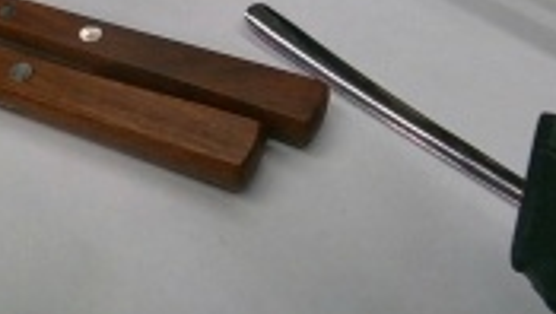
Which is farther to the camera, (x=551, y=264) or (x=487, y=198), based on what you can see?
(x=487, y=198)

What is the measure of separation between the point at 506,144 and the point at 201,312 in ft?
0.268

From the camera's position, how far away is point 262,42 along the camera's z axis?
0.614ft

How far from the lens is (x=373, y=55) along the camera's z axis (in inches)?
7.38

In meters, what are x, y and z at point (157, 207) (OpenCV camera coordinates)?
(-0.027, 0.011, 0.155)

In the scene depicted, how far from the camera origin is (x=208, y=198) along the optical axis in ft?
0.517

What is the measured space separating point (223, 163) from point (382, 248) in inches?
1.47

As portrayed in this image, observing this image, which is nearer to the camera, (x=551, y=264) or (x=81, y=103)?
(x=551, y=264)

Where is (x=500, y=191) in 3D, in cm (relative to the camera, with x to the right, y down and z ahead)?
(4.7, 0.7, 16.5)

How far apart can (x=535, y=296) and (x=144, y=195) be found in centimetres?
8.1

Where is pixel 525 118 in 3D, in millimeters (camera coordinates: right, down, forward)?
(57, -10, 179)

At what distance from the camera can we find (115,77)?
16.9 centimetres

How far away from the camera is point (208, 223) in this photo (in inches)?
6.07

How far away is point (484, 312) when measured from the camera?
14.9 centimetres

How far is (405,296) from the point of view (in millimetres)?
149

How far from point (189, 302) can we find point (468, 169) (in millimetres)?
70

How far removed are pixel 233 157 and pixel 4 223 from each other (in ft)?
0.175

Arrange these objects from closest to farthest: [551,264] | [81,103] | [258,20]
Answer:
[551,264], [81,103], [258,20]

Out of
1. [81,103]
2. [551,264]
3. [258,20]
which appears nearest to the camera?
[551,264]

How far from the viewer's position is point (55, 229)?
149 millimetres

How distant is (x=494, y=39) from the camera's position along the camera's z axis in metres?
0.194

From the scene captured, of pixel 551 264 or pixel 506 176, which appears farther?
pixel 506 176

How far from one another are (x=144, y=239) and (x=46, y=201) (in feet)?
0.082
